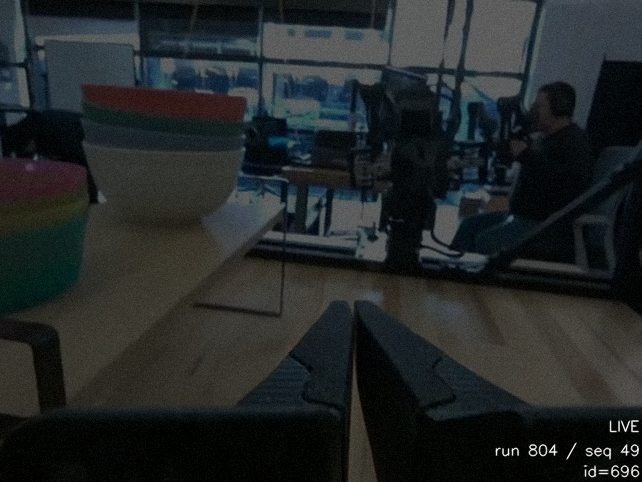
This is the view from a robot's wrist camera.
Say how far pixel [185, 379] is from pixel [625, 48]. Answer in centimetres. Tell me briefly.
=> About 428 cm.
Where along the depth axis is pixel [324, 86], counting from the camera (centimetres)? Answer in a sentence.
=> That's 382 cm.
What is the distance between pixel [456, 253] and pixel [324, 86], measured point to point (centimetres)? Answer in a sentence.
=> My estimate is 332 cm.
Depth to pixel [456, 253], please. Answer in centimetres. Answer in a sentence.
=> The camera is 82 cm from pixel [456, 253].
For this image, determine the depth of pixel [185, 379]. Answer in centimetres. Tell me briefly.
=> Close to 43 cm.
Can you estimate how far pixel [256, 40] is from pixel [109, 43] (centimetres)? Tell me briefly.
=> About 140 cm.
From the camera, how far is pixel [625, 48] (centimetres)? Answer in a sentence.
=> Pixel [625, 48] sits about 345 cm away.
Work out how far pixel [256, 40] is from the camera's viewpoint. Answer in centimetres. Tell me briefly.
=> Looks like 387 cm.
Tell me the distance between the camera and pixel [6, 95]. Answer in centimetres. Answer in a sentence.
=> The camera is 388 cm from pixel [6, 95].
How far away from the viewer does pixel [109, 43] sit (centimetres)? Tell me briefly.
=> Close to 397 cm.
